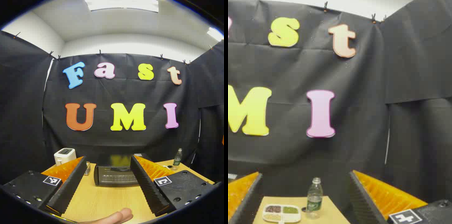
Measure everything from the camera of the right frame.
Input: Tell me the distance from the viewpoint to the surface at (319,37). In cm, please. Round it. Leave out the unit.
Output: 112
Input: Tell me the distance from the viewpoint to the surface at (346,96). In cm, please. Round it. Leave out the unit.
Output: 112
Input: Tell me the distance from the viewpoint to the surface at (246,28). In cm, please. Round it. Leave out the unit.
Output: 91
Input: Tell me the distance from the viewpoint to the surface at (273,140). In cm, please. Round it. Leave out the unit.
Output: 92
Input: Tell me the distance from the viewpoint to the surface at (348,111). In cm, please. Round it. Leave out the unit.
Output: 113
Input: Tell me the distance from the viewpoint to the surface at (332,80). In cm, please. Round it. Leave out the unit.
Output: 111
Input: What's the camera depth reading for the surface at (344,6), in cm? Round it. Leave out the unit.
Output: 124
